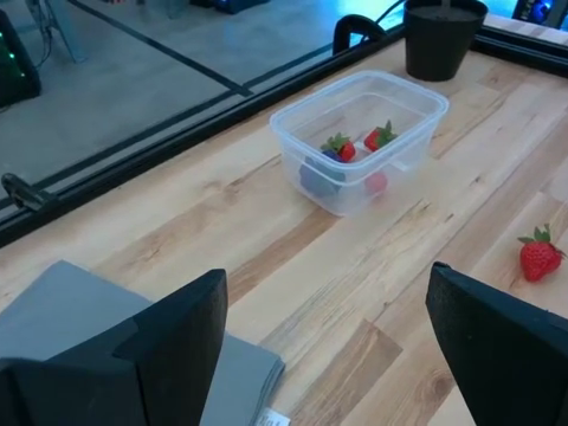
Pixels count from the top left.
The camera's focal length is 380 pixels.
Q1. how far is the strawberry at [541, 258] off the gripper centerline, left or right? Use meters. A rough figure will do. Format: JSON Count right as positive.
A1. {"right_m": 0.21}

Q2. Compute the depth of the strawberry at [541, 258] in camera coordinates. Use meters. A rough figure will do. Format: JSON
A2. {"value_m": 0.34}

